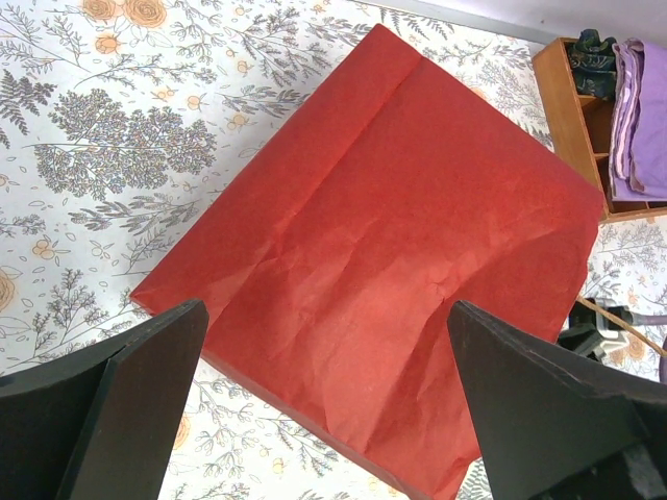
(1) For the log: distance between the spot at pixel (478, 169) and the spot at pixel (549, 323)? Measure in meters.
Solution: That's roughly 0.132 meters.
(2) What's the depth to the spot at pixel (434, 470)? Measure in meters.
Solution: That's 0.278 meters.
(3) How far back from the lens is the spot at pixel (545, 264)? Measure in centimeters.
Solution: I'd estimate 31.9 centimeters.
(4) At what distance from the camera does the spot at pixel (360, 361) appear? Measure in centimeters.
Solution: Roughly 27.7 centimeters from the viewpoint.
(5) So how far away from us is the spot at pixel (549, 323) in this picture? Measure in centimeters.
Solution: 30.5 centimeters from the camera.
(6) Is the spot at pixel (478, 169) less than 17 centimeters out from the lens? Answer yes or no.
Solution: No
